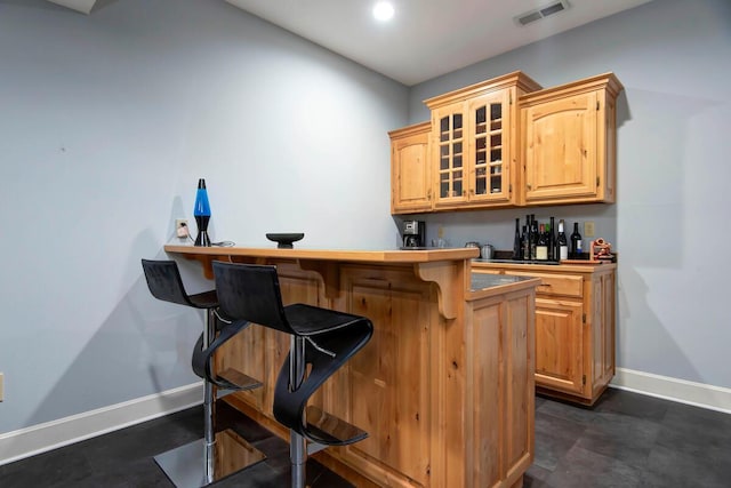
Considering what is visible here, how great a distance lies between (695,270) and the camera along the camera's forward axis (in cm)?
260

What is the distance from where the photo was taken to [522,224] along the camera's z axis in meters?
3.41

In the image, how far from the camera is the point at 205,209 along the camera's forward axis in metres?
2.49

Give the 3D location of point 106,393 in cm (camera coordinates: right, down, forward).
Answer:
(-153, 89, 225)

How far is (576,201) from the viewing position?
2.83 m

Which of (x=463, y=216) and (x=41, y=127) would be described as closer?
(x=41, y=127)

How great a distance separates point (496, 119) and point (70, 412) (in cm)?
353

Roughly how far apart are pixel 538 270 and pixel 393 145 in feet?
6.93

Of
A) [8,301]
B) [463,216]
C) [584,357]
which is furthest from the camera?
[463,216]

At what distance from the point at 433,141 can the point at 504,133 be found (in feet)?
2.35

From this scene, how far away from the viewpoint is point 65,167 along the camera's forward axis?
6.98 ft

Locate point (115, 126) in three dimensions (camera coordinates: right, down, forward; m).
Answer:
(-1.51, -0.71, 2.29)

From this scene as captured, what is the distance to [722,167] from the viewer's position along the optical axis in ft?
8.25

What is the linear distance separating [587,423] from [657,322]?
101cm

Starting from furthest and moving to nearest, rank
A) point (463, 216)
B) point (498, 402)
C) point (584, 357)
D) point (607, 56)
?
point (463, 216), point (607, 56), point (584, 357), point (498, 402)

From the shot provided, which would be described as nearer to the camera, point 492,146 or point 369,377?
point 369,377

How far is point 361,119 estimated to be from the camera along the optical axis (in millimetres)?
3852

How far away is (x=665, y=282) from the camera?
8.93 feet

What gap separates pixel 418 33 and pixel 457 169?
3.90 feet

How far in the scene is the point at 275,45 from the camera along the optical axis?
10.2ft

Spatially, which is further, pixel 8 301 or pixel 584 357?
pixel 584 357

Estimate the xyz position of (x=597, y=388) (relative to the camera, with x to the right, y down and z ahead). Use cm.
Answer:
(159, 98, 259)

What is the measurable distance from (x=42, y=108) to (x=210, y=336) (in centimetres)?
156
